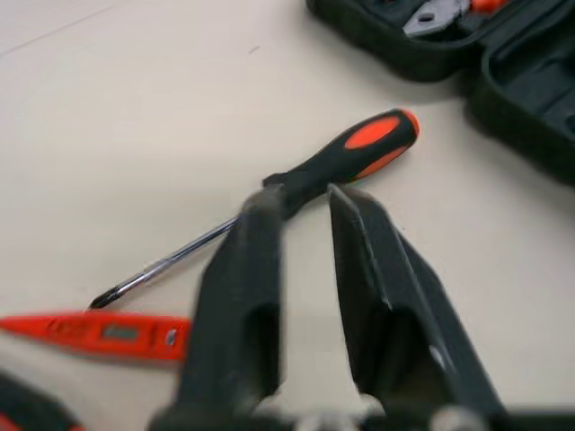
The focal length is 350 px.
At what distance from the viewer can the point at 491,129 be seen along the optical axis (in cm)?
20.7

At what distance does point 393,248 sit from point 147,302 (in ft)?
0.48

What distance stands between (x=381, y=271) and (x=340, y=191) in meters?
0.03

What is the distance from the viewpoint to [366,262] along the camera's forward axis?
63 mm

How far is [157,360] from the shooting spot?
158 mm

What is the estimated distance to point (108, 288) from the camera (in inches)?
7.12

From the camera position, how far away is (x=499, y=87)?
7.48 inches

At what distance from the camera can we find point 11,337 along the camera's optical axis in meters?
0.17

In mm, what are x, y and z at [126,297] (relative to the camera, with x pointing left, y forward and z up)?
(82, 177, -42)

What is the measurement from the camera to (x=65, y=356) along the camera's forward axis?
6.46 inches

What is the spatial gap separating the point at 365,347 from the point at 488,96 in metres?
0.19

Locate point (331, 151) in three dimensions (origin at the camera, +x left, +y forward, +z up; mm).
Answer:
(-24, 191, 35)

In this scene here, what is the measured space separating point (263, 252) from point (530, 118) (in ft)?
0.61

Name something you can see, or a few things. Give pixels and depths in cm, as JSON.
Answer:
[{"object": "orange tester pen", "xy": [99, 331], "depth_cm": 15.9}]

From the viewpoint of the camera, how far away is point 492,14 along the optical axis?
0.23 metres

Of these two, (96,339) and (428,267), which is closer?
(428,267)

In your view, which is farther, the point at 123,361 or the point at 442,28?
the point at 442,28
